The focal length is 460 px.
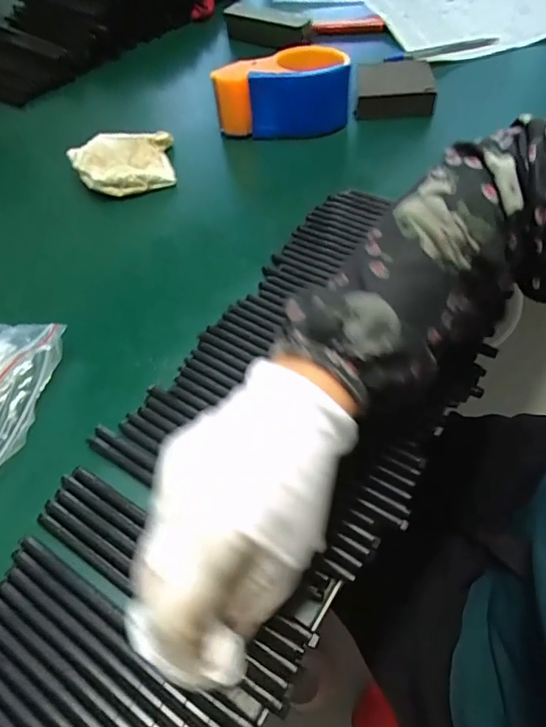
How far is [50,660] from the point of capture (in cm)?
23.5

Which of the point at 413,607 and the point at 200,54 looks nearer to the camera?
the point at 413,607

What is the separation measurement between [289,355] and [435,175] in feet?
0.41

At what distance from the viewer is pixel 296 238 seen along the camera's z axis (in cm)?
39.0

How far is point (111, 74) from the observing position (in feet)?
2.15

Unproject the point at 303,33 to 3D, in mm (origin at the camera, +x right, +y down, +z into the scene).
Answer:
(40, -436, 604)

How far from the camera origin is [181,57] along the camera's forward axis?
0.68m

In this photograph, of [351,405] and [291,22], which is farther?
[291,22]

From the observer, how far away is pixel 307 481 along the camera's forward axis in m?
0.19

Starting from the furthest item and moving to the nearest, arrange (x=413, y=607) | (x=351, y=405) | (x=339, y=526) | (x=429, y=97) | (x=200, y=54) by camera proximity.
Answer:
(x=200, y=54) → (x=429, y=97) → (x=413, y=607) → (x=339, y=526) → (x=351, y=405)

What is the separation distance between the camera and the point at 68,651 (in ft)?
0.78

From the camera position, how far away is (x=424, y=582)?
0.41 m

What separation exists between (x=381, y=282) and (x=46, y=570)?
0.24 meters

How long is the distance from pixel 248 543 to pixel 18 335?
261 millimetres

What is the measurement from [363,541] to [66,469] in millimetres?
190

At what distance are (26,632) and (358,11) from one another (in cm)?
82.1

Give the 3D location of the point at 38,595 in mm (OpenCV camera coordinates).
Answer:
(-129, 128, 252)

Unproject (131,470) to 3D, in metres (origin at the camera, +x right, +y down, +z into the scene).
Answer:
(-0.090, 0.068, 0.292)

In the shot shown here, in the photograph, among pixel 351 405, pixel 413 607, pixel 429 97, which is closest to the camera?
pixel 351 405

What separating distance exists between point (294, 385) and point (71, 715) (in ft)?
0.63

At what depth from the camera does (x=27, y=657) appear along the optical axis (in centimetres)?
23.7

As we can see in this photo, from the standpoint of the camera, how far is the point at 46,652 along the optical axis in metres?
0.24

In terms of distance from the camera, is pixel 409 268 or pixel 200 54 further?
pixel 200 54
